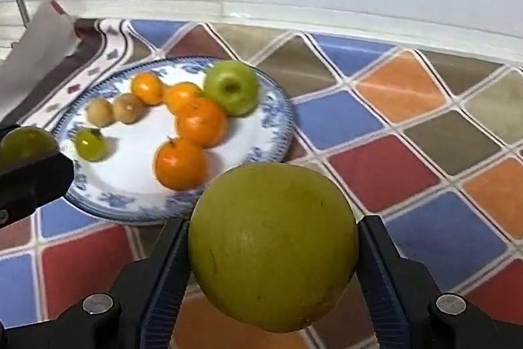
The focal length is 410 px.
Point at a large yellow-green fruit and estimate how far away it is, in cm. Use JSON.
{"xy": [272, 245], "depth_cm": 9.8}
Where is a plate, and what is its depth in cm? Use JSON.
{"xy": [267, 135], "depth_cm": 33.2}
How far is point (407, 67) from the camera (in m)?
0.377
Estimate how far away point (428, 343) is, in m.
0.068
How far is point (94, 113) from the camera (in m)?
0.355
